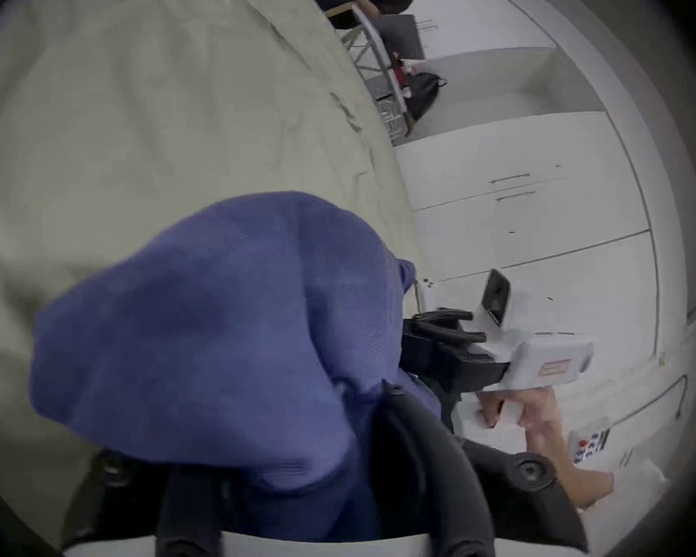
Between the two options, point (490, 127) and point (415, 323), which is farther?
point (490, 127)

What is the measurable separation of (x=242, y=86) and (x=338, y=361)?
0.14 m

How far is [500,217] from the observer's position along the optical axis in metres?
1.21

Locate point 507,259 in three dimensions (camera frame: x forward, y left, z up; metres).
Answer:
(1.216, -0.946, 0.104)

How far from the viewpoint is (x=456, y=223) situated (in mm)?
1313

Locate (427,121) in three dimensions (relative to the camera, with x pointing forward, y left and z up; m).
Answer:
(1.891, -0.799, 1.497)

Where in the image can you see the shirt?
(208, 332)

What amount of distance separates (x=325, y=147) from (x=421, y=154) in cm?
144.0

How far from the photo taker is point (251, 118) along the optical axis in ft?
0.31

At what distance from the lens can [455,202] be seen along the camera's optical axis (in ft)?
4.28

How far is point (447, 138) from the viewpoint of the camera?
50.40 inches

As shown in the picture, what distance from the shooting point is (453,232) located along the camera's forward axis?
4.344 feet

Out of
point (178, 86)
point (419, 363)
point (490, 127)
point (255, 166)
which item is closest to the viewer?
point (178, 86)

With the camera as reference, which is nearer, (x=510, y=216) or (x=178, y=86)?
(x=178, y=86)

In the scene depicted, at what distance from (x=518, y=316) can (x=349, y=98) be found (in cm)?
41.2

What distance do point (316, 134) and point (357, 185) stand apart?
9.0 centimetres

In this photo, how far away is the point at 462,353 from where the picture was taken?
0.524ft

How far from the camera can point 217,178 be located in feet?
0.24
